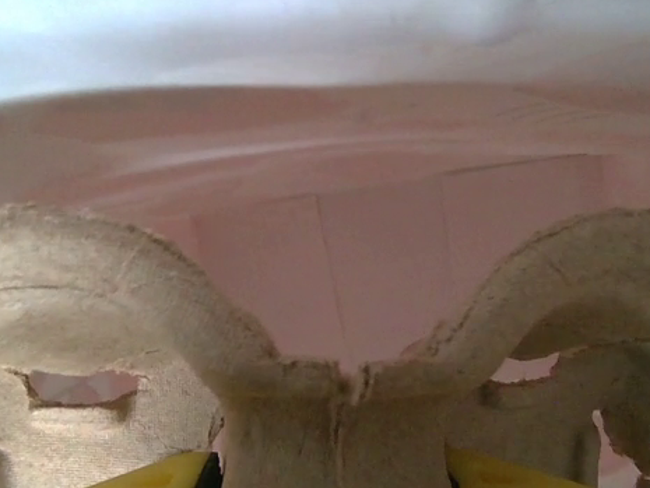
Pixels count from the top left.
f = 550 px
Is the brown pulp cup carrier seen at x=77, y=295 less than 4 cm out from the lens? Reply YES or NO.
NO

